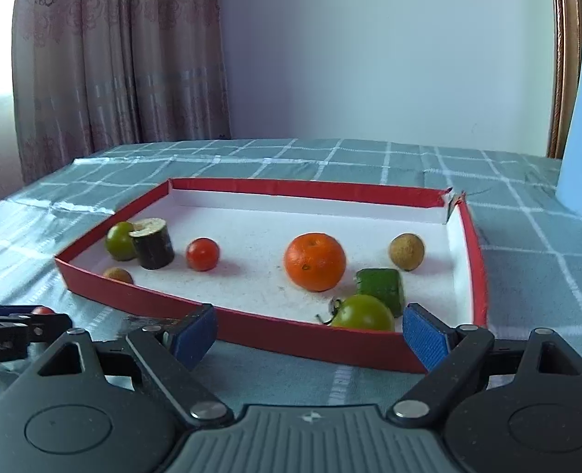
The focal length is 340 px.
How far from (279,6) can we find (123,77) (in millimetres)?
622

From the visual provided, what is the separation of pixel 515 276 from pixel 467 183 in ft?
0.71

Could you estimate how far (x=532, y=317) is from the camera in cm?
19.6

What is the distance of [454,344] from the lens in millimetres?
88

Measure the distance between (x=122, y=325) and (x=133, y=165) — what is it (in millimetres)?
464

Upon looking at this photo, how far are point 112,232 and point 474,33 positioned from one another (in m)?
1.06

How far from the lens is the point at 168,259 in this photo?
11.36 inches

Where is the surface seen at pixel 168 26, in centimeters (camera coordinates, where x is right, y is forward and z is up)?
(-48.3, 108.7, 79.9)

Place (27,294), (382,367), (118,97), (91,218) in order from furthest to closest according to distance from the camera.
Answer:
(118,97)
(91,218)
(27,294)
(382,367)

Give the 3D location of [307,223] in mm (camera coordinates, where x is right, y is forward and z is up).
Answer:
(16, 341, 13)

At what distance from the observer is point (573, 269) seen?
0.23 m

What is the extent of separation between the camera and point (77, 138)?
2.983 feet

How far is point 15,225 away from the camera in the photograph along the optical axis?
40.1cm

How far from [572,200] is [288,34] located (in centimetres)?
112.2

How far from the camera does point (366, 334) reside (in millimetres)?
164

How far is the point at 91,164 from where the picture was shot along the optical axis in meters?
0.65

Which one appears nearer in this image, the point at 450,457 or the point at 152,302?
the point at 450,457

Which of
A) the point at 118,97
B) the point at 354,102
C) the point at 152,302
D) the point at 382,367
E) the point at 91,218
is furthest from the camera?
the point at 354,102

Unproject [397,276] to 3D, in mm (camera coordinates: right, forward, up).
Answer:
(66, 207, -25)

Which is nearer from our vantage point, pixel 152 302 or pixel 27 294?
pixel 152 302

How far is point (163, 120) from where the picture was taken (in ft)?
3.67

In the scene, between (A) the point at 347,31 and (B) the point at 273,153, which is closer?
(B) the point at 273,153

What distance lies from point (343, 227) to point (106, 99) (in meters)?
0.94
